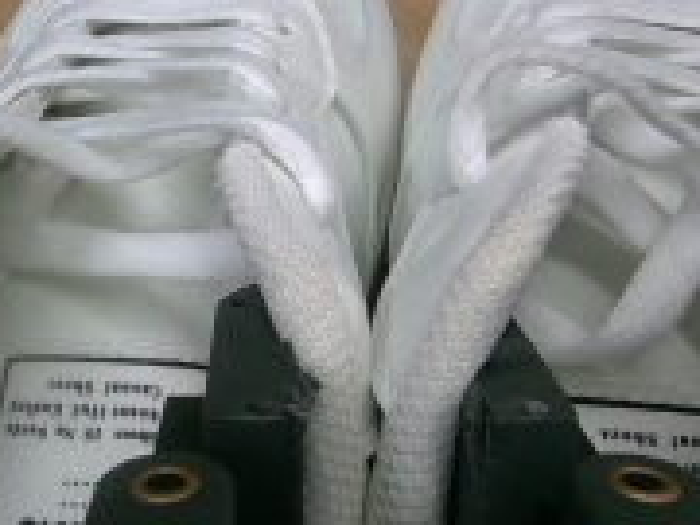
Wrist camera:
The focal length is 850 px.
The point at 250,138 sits 4.8 inches from the camera.
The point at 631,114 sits 5.4 inches from the camera.
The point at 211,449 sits 3.1 inches from the camera.
